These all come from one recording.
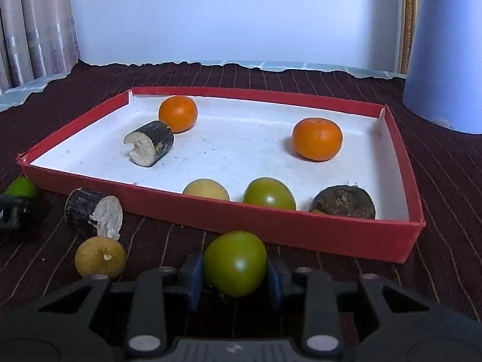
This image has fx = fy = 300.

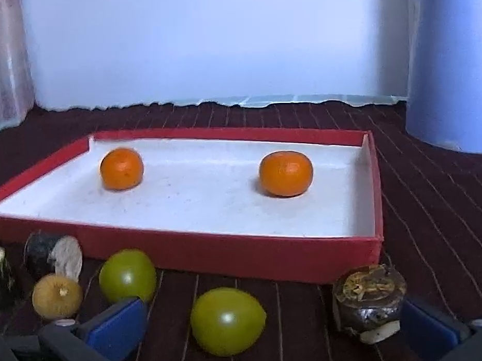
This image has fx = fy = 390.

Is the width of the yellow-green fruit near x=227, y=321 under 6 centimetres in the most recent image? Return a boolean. True
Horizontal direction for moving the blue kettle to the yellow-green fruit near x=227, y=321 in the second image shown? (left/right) left
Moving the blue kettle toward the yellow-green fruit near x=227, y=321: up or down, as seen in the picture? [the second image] down
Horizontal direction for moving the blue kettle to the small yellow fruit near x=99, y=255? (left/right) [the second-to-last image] left
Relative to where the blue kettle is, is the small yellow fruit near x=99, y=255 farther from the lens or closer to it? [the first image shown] closer
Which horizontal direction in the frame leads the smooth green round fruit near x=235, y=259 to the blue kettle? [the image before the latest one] right
